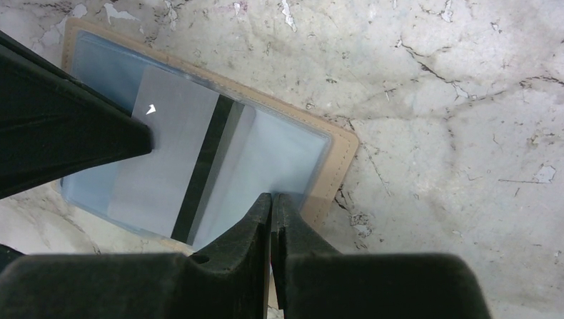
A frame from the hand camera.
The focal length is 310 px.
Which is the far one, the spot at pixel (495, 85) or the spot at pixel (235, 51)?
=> spot at pixel (235, 51)
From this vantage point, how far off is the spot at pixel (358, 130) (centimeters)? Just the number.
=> 14.0
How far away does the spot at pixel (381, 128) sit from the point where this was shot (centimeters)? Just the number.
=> 13.7
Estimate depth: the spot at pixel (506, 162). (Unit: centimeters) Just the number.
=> 12.7
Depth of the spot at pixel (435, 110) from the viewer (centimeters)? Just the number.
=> 12.9
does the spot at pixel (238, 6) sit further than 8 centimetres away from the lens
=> yes
